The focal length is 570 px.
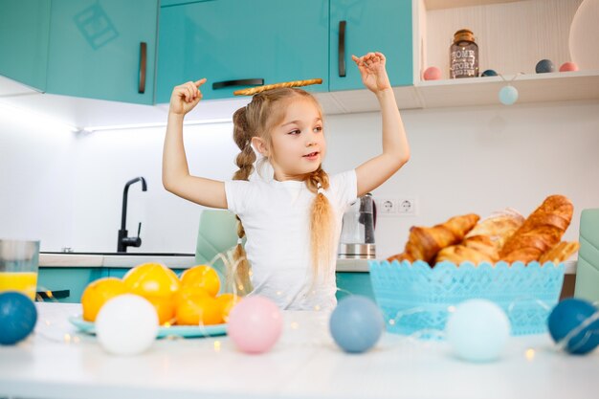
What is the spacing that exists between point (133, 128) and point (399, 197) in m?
1.32

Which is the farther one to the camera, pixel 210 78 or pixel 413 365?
pixel 210 78

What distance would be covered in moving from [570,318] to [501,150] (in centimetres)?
183

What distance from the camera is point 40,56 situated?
2.19m

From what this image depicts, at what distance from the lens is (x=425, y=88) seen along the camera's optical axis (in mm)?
2057

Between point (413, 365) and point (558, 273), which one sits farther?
point (558, 273)

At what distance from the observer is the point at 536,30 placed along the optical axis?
7.33ft

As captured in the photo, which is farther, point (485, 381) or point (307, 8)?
point (307, 8)

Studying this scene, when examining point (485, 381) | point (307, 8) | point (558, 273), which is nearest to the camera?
point (485, 381)

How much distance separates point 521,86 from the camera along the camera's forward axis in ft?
6.63

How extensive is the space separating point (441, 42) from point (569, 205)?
5.95 ft

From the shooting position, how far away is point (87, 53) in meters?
2.29

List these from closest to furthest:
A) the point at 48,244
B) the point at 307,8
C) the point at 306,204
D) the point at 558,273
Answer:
1. the point at 558,273
2. the point at 306,204
3. the point at 307,8
4. the point at 48,244

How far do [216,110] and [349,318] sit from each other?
198 centimetres

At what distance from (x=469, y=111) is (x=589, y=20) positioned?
1.69 feet

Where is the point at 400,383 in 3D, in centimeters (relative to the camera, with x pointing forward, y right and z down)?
(40, 7, 13)

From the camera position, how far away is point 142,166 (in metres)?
2.71

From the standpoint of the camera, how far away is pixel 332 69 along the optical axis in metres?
2.12

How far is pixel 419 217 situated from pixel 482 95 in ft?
1.73

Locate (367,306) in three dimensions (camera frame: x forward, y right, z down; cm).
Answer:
(53, 6, 10)

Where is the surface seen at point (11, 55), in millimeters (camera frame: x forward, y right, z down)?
(2070, -1042, -522)

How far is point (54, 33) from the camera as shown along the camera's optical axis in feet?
7.38

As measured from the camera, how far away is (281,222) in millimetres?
1372
